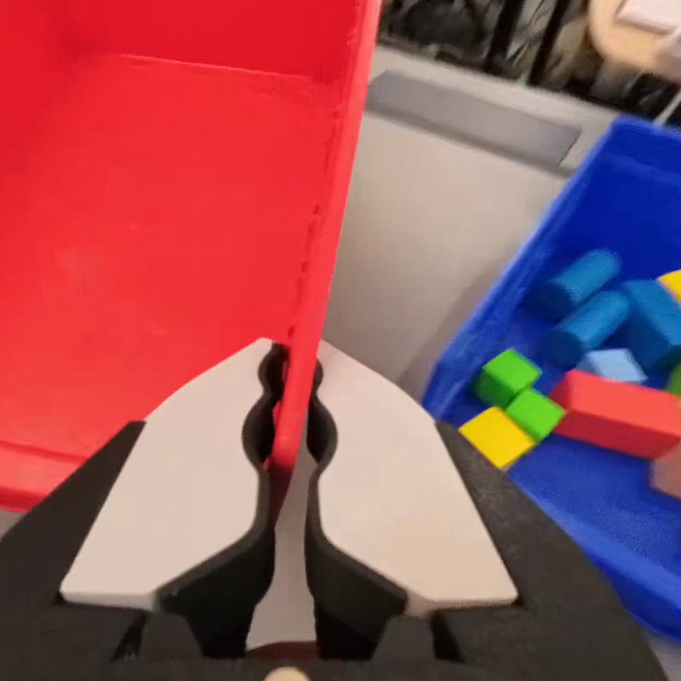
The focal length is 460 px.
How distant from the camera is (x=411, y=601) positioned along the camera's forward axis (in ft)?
0.201

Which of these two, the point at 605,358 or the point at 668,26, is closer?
the point at 605,358

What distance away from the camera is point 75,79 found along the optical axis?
11.46 inches

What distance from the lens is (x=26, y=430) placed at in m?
0.183

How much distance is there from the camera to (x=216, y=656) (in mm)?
187

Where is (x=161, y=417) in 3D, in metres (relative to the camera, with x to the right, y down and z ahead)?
(-0.038, 0.016, 0.091)

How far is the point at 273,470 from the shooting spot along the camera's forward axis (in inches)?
4.13

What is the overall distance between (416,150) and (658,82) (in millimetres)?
1817

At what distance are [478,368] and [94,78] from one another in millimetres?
305

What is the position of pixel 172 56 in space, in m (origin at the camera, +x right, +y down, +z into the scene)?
(-0.110, -0.178, 0.302)

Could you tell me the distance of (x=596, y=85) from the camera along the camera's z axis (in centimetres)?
233.1

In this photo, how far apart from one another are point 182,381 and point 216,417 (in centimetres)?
12.1

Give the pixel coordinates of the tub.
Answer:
[633, 545]

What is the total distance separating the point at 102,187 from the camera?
25.1cm

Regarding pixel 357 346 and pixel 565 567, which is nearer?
pixel 565 567

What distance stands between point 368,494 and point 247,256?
18.4cm

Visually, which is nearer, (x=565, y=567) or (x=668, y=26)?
(x=565, y=567)

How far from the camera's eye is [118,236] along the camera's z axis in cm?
23.6
